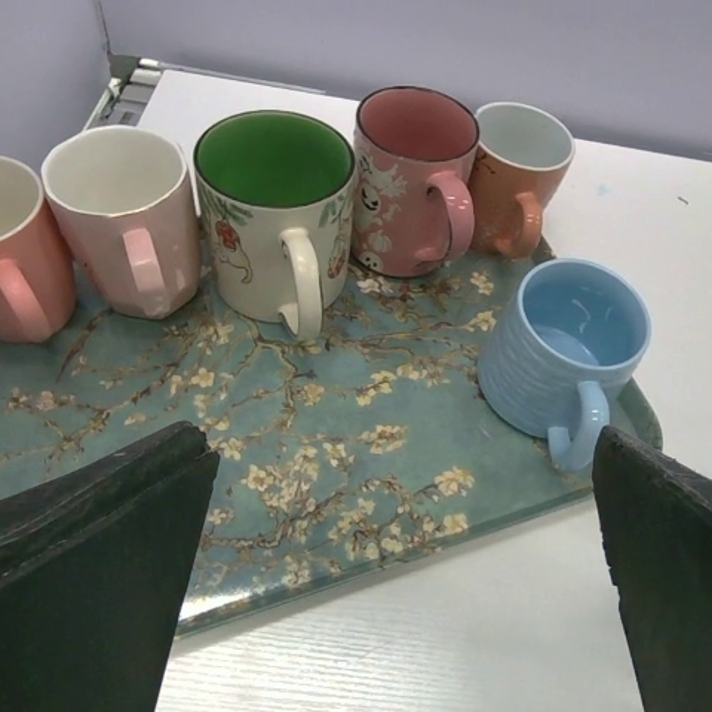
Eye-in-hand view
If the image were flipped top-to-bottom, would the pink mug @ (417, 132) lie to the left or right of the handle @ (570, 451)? left
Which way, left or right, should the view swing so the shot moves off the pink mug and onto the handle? right
